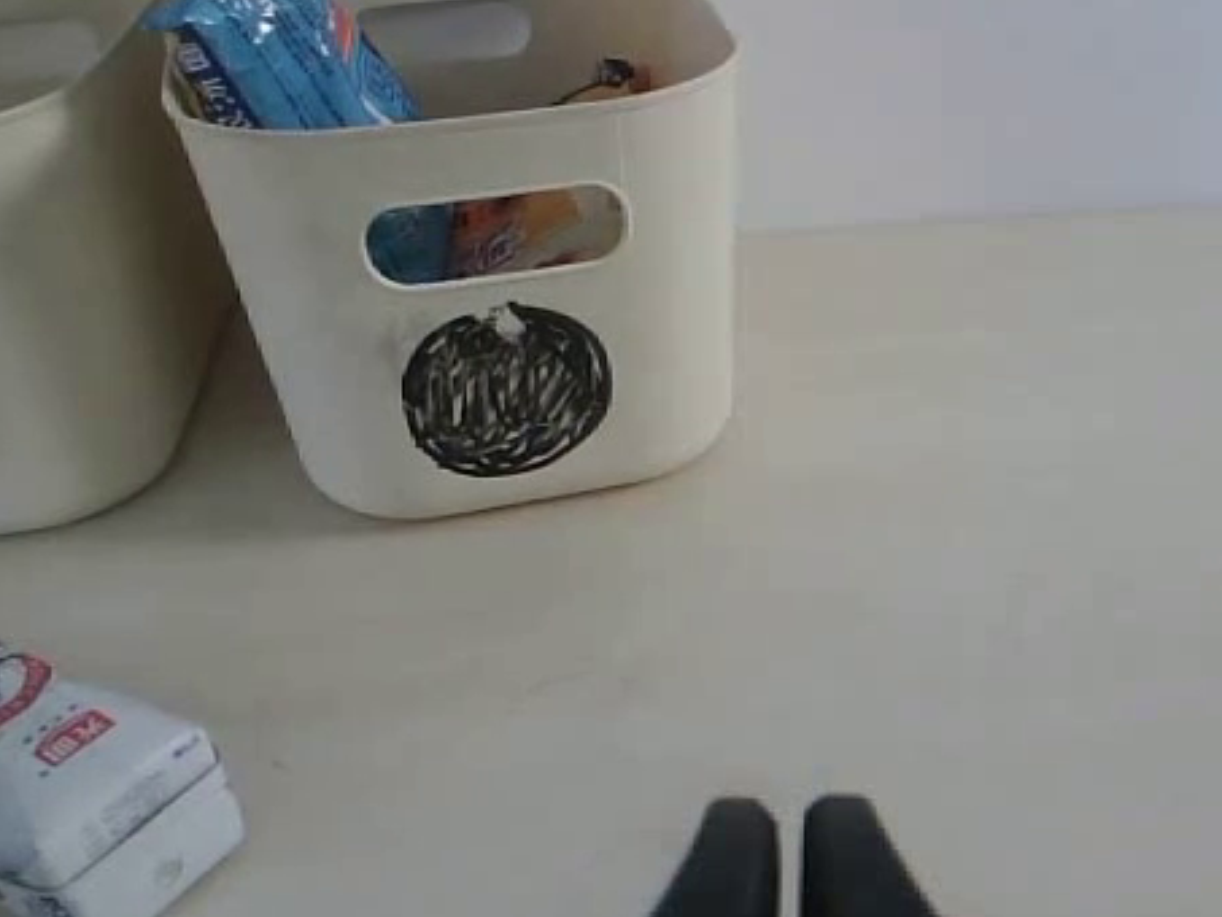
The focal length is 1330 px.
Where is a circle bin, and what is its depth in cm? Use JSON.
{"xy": [376, 360], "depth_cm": 41.9}
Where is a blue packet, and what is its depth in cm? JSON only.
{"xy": [268, 52], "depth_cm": 41.8}
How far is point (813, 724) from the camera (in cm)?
38.5
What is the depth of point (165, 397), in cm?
48.7
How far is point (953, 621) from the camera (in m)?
0.42
